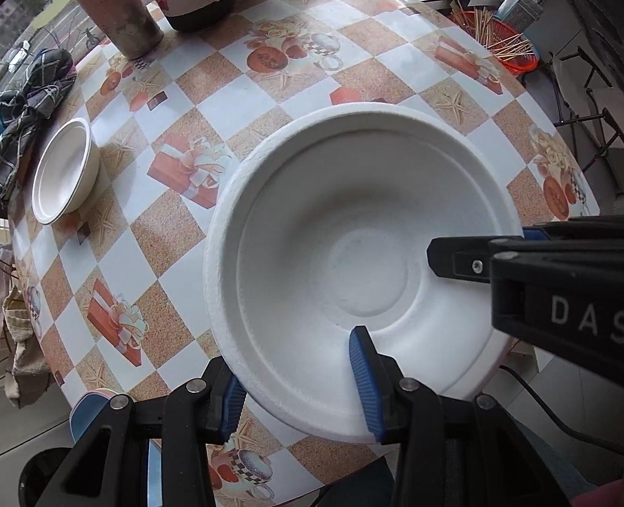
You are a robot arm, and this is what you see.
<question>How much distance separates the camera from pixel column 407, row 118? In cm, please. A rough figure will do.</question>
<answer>Around 9 cm.</answer>
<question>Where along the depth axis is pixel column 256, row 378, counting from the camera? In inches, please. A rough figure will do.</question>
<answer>Maybe 3 in.</answer>
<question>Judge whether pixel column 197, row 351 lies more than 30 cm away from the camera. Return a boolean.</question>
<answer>False</answer>
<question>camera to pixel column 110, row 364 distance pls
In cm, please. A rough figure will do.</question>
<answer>Estimated at 21 cm.</answer>
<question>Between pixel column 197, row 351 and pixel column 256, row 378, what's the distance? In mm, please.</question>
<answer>It comes to 160 mm.</answer>
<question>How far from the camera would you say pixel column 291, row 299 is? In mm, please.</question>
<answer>Roughly 117 mm.</answer>
